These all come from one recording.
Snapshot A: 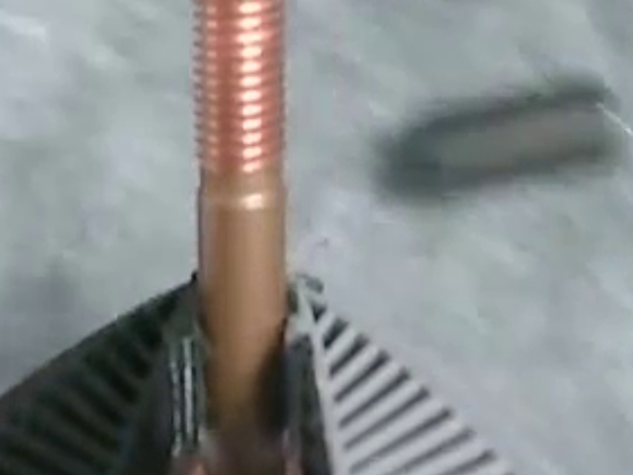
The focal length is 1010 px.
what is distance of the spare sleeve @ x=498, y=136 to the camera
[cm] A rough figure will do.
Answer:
20
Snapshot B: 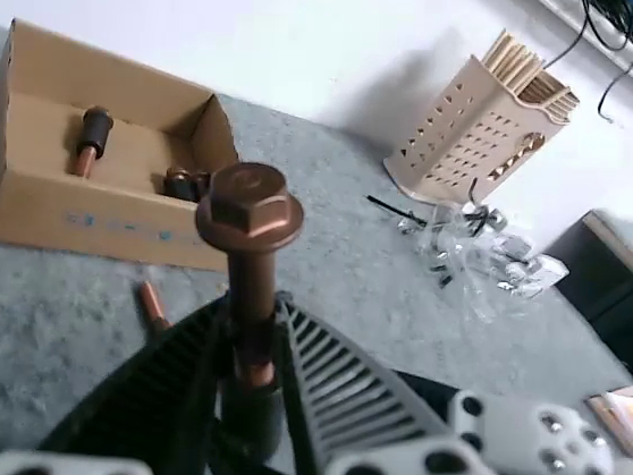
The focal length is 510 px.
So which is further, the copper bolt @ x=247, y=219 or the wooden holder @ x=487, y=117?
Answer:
wooden holder
